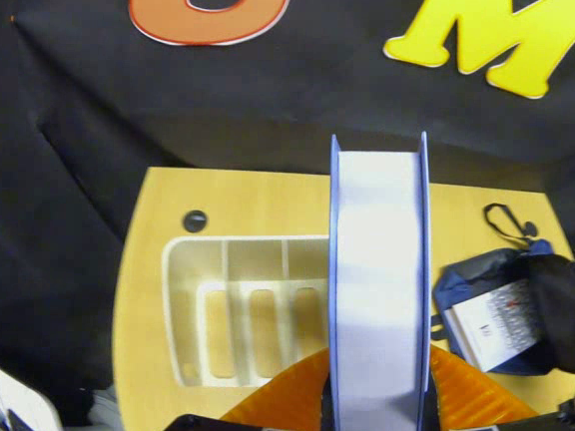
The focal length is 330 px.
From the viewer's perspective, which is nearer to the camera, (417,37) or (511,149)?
(417,37)

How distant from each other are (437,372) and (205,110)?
1.848 feet

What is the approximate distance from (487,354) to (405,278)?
0.49 meters

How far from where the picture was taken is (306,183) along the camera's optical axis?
0.70 meters

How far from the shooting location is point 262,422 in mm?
82

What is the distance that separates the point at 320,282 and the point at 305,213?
6.85 inches

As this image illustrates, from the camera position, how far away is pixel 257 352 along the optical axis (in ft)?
1.60

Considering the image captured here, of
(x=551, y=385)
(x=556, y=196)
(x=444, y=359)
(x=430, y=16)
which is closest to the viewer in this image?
(x=444, y=359)

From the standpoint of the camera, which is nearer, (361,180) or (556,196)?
(361,180)

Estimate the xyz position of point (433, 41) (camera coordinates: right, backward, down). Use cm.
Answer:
(19.9, -37.6, -30.7)

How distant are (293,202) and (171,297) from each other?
359 millimetres

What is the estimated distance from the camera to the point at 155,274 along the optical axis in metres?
0.56

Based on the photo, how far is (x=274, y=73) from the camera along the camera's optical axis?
1.538 feet

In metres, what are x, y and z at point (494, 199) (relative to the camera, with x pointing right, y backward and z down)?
(0.544, -0.709, -0.052)

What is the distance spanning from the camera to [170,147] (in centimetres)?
62.9

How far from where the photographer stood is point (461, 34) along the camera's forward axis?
35.2 cm

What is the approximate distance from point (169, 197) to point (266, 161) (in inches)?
9.09

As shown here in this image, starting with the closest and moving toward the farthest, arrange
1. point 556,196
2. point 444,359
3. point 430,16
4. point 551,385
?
point 444,359 < point 430,16 < point 551,385 < point 556,196

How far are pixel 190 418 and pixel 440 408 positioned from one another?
0.266 ft

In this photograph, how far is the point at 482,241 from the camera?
2.069 feet

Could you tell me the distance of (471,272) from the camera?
539 millimetres

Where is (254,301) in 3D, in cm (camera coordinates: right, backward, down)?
(-6.5, -53.6, 16.8)
